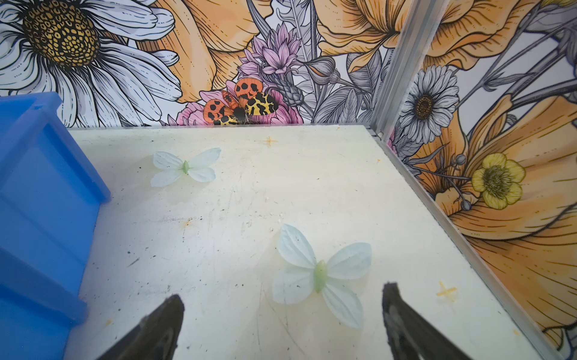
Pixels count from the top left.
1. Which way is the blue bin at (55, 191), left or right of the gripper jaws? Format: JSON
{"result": "left"}
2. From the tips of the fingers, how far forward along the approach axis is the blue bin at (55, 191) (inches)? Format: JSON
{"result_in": 3.9}
